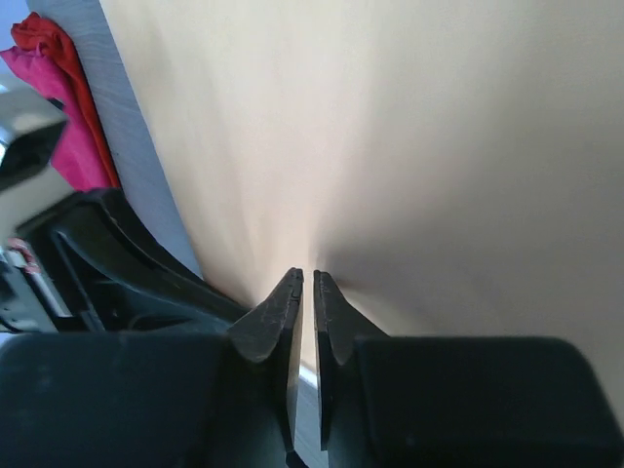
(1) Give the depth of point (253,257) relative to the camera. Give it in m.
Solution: 0.210 m
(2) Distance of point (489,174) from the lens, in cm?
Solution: 8.8 cm
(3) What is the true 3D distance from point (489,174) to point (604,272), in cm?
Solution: 3.0 cm
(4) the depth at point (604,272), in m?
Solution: 0.077 m
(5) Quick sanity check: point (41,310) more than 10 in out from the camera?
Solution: no
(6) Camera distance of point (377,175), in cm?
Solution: 11.5 cm
